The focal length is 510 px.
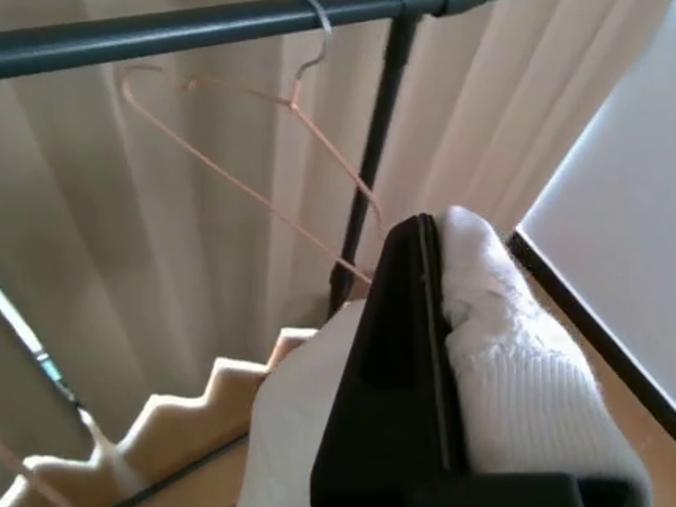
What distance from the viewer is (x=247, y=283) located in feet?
3.72

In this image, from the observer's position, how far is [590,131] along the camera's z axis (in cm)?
144.2

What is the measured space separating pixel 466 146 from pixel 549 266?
0.80 metres

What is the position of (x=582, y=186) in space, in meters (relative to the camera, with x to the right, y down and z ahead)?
(0.770, -0.214, 1.535)

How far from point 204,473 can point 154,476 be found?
0.12 metres

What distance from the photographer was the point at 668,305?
4.592ft

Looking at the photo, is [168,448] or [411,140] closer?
[411,140]

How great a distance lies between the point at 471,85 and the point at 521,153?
445 millimetres

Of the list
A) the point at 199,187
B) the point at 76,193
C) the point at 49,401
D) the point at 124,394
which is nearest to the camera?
the point at 76,193

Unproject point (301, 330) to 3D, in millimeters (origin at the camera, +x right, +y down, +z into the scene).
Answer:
(-101, 228, 1556)

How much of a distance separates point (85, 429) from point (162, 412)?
0.713 ft

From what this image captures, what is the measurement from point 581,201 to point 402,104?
897 millimetres

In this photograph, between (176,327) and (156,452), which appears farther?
(156,452)

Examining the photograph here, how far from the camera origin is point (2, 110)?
1.950 ft

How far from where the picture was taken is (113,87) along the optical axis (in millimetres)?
615

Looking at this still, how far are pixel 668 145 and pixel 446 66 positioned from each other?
74.8 cm

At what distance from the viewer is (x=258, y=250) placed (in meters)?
1.04

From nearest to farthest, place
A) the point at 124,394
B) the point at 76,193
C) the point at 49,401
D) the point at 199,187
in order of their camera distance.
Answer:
1. the point at 76,193
2. the point at 199,187
3. the point at 49,401
4. the point at 124,394

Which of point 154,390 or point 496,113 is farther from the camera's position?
point 154,390

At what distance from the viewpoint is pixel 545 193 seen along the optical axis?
65.97 inches

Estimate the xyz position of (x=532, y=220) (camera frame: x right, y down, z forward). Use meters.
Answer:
(0.697, -0.119, 1.770)

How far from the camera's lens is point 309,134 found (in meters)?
0.94

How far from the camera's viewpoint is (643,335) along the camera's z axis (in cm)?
151.2
